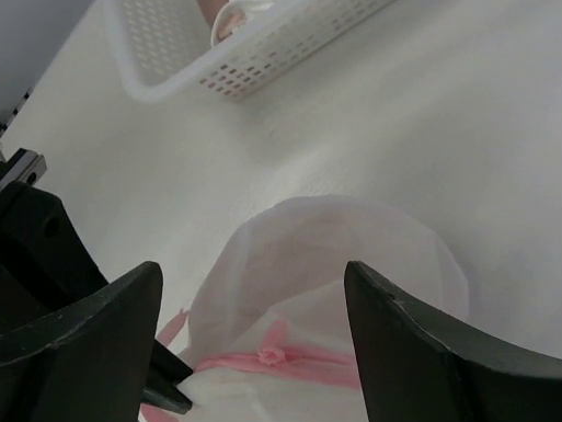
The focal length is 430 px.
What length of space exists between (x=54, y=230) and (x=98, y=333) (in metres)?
0.080

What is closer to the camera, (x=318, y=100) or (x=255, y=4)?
(x=255, y=4)

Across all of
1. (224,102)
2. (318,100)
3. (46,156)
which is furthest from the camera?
(46,156)

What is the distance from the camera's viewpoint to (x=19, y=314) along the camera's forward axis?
0.458 feet

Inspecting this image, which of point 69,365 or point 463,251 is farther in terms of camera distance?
point 463,251

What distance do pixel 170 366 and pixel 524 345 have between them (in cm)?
21.5

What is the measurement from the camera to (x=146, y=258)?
1.381 ft

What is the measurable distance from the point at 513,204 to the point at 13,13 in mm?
645

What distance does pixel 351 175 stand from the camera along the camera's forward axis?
0.342 metres

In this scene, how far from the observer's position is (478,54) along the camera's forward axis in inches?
12.52

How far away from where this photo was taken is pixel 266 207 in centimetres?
37.0

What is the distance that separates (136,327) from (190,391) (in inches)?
3.87

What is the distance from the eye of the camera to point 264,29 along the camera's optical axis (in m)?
0.282

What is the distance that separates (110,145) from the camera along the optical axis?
1.573ft

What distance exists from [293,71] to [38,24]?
0.434 m

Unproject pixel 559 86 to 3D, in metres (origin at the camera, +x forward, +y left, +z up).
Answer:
(0.290, -0.185, 0.083)

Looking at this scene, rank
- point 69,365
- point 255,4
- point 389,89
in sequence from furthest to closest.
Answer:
point 389,89 → point 255,4 → point 69,365

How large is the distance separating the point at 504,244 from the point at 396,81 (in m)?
0.147

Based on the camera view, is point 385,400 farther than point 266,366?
No

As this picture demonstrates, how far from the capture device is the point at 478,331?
91 millimetres

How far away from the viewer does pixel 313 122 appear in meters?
0.367

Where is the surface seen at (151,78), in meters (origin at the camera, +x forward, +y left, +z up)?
(0.337, 0.103, 0.106)

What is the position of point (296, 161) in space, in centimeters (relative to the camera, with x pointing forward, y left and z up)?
(36.7, -1.3, 4.2)
